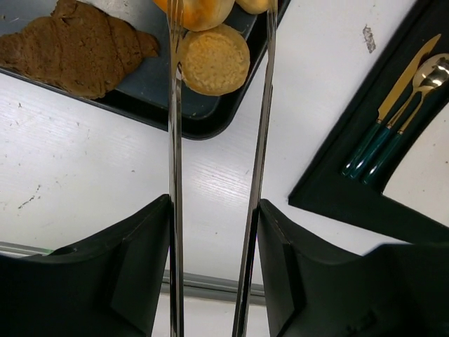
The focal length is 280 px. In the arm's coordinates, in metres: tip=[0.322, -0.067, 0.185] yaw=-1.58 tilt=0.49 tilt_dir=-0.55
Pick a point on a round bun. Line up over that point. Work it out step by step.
Round bun: pixel (214, 55)
Where the gripper would land: (179, 119)
Error right in the picture ≈ 0.031 m
Error up in the picture ≈ 0.063 m
Picture right, in the arm's axes = (cos(yaw), sin(yaw)) = (cos(-1.58), sin(-1.58)) = (-0.009, -1.000)
Picture up, in the arm's axes = (-sin(yaw), cos(yaw)) = (1.000, -0.009)
Move = error right × picture right + error up × picture up = 0.031 × (-0.009, -1.000) + 0.063 × (1.000, -0.009) = (0.063, -0.032) m
New position = tip + move = (0.322, -0.067) + (0.063, -0.032) = (0.385, -0.099) m
Length of the move = √(0.063² + (-0.032)²) = 0.071 m
Lined up before the move (within 0.02 m)? 0.071 ≥ 0.02, so no
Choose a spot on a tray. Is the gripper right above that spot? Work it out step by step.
Tray: pixel (139, 98)
Where the gripper would land: (179, 119)
Error right in the picture ≈ -0.037 m
Error up in the picture ≈ 0.021 m
Picture right, in the arm's axes = (cos(yaw), sin(yaw)) = (cos(-1.58), sin(-1.58)) = (-0.009, -1.000)
Picture up, in the arm's axes = (-sin(yaw), cos(yaw)) = (1.000, -0.009)
Move = error right × picture right + error up × picture up = -0.037 × (-0.009, -1.000) + 0.021 × (1.000, -0.009) = (0.021, 0.037) m
New position = tip + move = (0.322, -0.067) + (0.021, 0.037) = (0.343, -0.030) m
Length of the move = √(0.021² + 0.037²) = 0.043 m
Lined up (within 0.02 m)? 0.043 ≥ 0.02, so no
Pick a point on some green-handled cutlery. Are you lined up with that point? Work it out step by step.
Green-handled cutlery: pixel (404, 78)
Where the gripper would land: (179, 119)
Error right in the picture ≈ 0.275 m
Error up in the picture ≈ 0.034 m
Picture right, in the arm's axes = (cos(yaw), sin(yaw)) = (cos(-1.58), sin(-1.58)) = (-0.009, -1.000)
Picture up, in the arm's axes = (-sin(yaw), cos(yaw)) = (1.000, -0.009)
Move = error right × picture right + error up × picture up = 0.275 × (-0.009, -1.000) + 0.034 × (1.000, -0.009) = (0.032, -0.275) m
New position = tip + move = (0.322, -0.067) + (0.032, -0.275) = (0.354, -0.342) m
Length of the move = √(0.032² + (-0.275)²) = 0.277 m
Lined up (within 0.02 m)? 0.277 ≥ 0.02, so no
